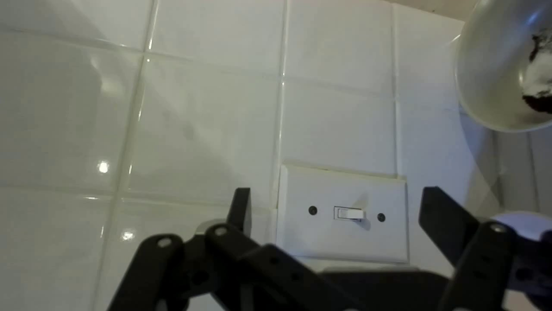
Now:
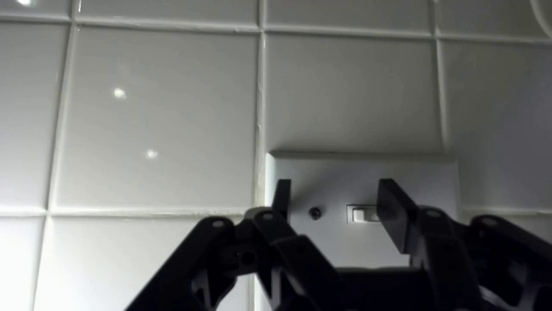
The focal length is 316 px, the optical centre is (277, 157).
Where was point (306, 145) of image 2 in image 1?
[308, 163]
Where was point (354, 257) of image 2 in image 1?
[336, 242]
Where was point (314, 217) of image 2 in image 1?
[311, 213]
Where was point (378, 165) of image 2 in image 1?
[355, 181]
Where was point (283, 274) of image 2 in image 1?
on the gripper
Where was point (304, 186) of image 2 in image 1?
[306, 191]
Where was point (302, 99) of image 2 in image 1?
[307, 131]
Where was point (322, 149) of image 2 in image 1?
[319, 166]
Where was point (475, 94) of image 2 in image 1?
[418, 141]
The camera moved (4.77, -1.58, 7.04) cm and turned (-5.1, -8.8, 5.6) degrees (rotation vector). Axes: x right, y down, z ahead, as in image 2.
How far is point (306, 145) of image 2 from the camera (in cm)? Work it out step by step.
Same point in image 1: (308, 163)
Lens distortion: small
Without the rotation = (308, 163) rotated by (5.1, 8.8, -5.6) degrees = (357, 129)
Disparity in x = 357 − 306 = 51 px
Pixels from centre = 357 − 277 = 80 px
Depth = (focal length × move right − pixels from centre × move ahead) / disparity = (316 × 4.77 − 80 × 7.04) / 51 = (1507.32 − 563.2) / 51 = 944.12 / 51 = 18.5 cm
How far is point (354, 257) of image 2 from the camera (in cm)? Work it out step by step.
Same point in image 1: (336, 242)
Lens distortion: small
Without the rotation = (336, 242) rotated by (5.1, 8.8, -5.6) degrees = (393, 207)
Disparity in y = 207 − 257 = -50 px
Pixels from centre = 207 − 157 = 50 px
Depth = (focal length × move down − pixels from centre × move ahead) / disparity = (316 × (-1.58) − 50 × 7.04) / (-50) = (-499.28 − 352) / (-50) = -851.28 / (-50) = 17.0 cm
